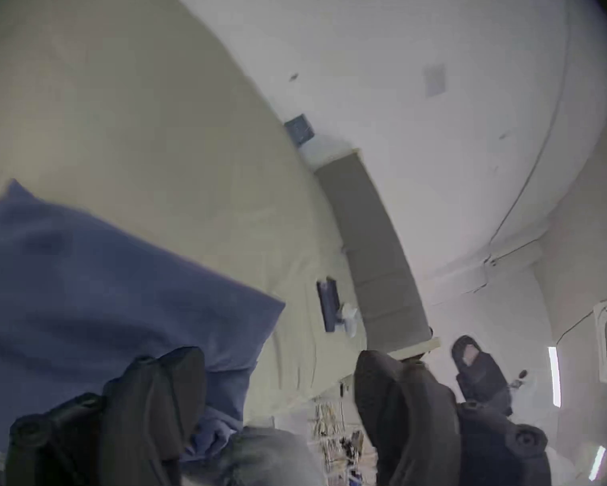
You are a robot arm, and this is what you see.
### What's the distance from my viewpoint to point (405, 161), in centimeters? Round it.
about 160 cm

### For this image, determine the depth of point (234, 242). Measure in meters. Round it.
about 0.32 m

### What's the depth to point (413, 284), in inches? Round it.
about 36 in

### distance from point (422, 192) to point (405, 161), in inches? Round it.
about 21 in

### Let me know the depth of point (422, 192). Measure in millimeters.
about 1979 mm

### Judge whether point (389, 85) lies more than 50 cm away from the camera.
yes

